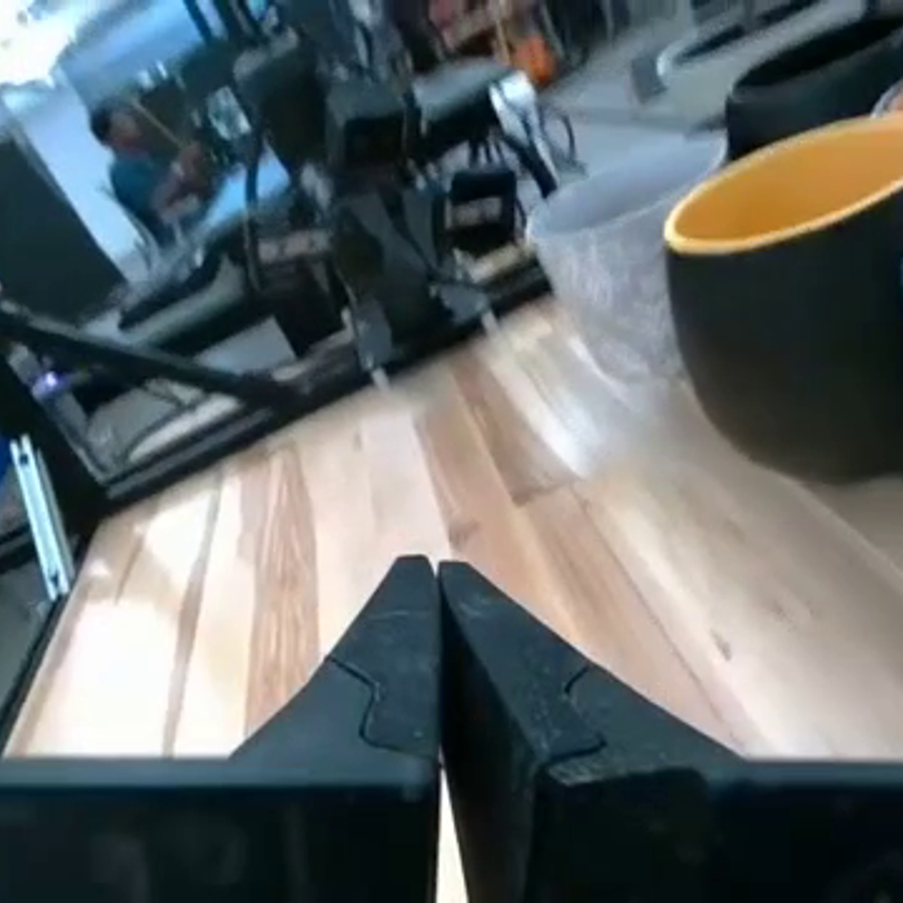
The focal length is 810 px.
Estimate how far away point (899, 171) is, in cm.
27.9
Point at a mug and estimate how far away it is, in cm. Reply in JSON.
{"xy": [791, 237], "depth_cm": 24.9}
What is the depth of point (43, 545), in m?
0.725
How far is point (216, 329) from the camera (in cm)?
112.7
